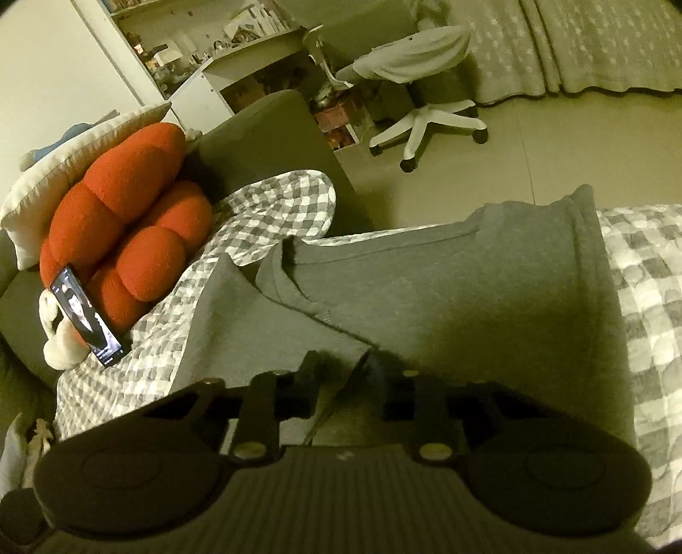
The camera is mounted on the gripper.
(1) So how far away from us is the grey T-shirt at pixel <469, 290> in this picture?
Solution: approx. 162 mm
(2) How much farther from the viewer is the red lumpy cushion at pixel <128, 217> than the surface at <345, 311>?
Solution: approx. 185 mm
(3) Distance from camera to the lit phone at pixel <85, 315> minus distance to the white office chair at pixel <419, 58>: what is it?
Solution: approx. -471 mm
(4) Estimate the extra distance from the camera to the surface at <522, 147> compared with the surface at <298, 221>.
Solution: approx. 471 mm
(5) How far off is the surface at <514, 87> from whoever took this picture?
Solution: approx. 1110 mm
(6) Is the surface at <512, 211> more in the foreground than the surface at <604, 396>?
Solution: nope
